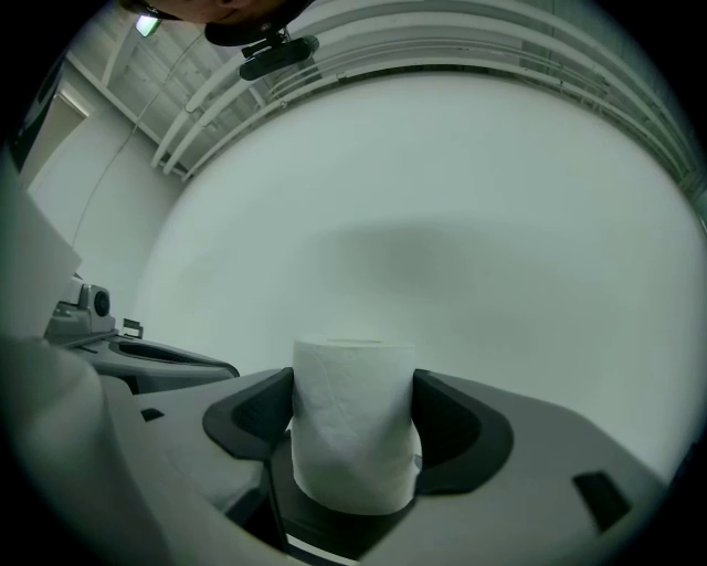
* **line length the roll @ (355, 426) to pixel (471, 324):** 165 millimetres
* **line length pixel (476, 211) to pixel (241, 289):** 450 millimetres
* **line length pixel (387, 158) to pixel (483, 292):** 322 millimetres
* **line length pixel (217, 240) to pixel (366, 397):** 594 millimetres
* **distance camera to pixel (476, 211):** 210 millimetres
